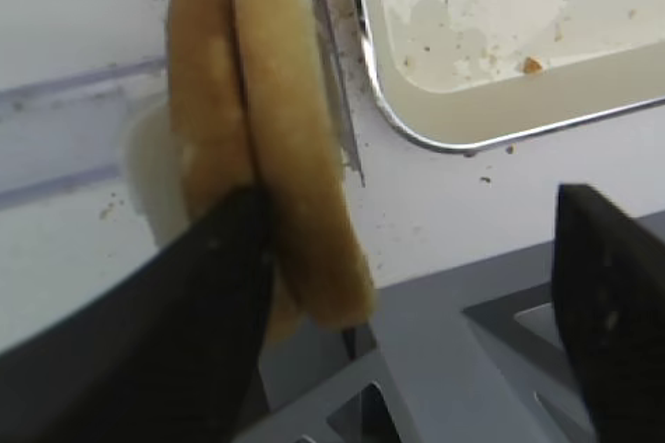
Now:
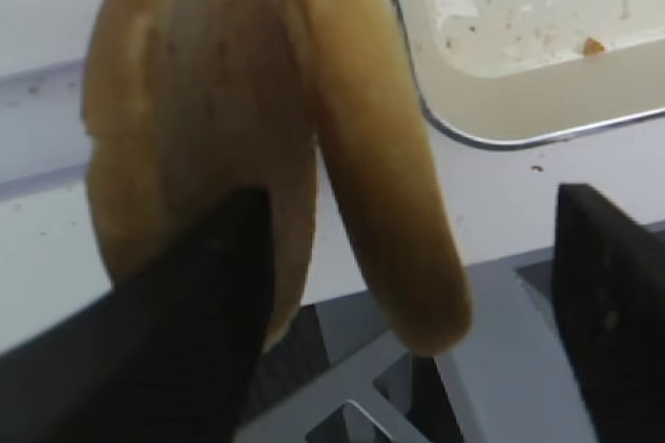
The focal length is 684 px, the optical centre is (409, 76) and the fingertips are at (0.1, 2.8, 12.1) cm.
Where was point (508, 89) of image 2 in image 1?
[459, 102]
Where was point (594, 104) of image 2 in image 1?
[533, 113]
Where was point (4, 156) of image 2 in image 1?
out of view
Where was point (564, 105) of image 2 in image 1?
[507, 114]
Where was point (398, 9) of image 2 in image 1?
[364, 27]
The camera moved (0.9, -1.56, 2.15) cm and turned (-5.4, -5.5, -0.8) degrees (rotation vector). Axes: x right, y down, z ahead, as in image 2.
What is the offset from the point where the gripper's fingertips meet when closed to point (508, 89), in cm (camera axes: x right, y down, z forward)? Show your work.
Match in image 1: (459, 102)
Lens distortion: small
Without the rotation = (459, 102) rotated by (5.4, 5.5, 0.8) degrees = (526, 39)
Disparity in y = 39 - 89 = -50 px
Pixels from centre = 39 - 76 = -37 px
Depth = (focal length × move down - pixels from centre × move ahead) / disparity = (684 × (-1.56) - (-37) × 2.15) / (-50) = (-1067.04 - (-79.55)) / (-50) = -987.49 / (-50) = 19.7 cm
Right of the camera = (x - centre x) × depth / focal length = (508 - 409) × 19.7 / 684 = 2.9 cm
Down from the camera = (y - centre y) × depth / focal length = (89 - 76) × 19.7 / 684 = 0.4 cm
Offset = (right, down, depth) - fingertips = (2.9, 0.4, 19.7) - (0.1, 2.8, 12.1) = (2.8, -2.4, 7.6) cm
Is that point where the fingertips would close? no
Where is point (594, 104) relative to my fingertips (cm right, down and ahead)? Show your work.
Match in image 1: (533, 113)
Lens distortion: small
Without the rotation = (533, 113) rotated by (5.4, 5.5, 0.8) degrees = (602, 51)
Disparity in y = 51 - 104 = -53 px
Pixels from centre = 51 - 76 = -25 px
Depth = (focal length × move down - pixels from centre × move ahead) / disparity = (684 × (-1.56) - (-25) × 2.15) / (-53) = (-1067.04 - (-53.75)) / (-53) = -1013.29 / (-53) = 19.1 cm
Right of the camera = (x - centre x) × depth / focal length = (594 - 409) × 19.1 / 684 = 5.2 cm
Down from the camera = (y - centre y) × depth / focal length = (104 - 76) × 19.1 / 684 = 0.8 cm
Offset = (right, down, depth) - fingertips = (5.2, 0.8, 19.1) - (0.1, 2.8, 12.1) = (5.1, -2.0, 7.0) cm
Is that point where the fingertips would close? no
